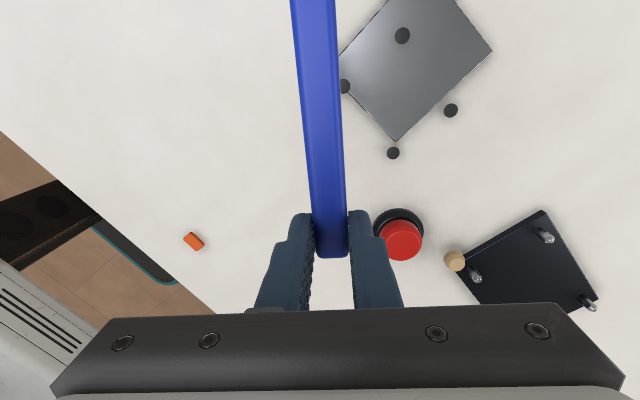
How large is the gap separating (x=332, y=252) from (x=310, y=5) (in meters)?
0.11

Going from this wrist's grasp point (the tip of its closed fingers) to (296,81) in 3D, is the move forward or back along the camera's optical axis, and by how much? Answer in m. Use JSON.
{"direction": "forward", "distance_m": 0.195}

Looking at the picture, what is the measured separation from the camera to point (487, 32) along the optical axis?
1.085ft

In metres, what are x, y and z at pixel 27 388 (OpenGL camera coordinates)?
(-0.388, -0.250, -0.403)

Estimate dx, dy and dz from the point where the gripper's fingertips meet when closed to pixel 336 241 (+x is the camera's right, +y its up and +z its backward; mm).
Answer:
(2, -6, 8)

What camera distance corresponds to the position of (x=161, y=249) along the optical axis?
1.503 feet

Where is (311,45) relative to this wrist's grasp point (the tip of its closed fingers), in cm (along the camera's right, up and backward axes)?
(-0.9, 7.7, 4.2)

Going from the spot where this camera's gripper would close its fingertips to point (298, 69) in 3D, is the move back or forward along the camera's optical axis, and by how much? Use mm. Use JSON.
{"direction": "back", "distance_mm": 37}

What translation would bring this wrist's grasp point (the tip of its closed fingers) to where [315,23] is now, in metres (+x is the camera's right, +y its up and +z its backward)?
(-0.008, 0.084, 0.045)

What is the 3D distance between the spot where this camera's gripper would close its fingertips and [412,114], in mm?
251

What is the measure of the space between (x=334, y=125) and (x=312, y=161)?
0.02 metres

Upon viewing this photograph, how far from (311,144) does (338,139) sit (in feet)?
0.04

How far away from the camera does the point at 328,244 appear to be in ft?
0.51

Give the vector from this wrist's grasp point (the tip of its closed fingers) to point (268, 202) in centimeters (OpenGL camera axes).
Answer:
(-7.7, 1.2, -25.7)

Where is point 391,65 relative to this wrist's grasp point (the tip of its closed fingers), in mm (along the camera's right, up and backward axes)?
(74, 166, -177)

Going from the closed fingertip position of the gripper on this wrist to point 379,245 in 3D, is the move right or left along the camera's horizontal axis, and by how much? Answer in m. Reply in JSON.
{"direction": "right", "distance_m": 0.018}

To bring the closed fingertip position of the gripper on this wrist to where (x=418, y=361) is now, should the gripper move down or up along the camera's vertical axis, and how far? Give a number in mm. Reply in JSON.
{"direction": "down", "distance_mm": 17}

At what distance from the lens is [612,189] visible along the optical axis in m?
0.39

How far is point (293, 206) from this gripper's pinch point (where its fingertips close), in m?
0.26

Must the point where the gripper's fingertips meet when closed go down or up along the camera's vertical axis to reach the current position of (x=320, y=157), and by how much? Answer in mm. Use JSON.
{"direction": "up", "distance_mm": 34}
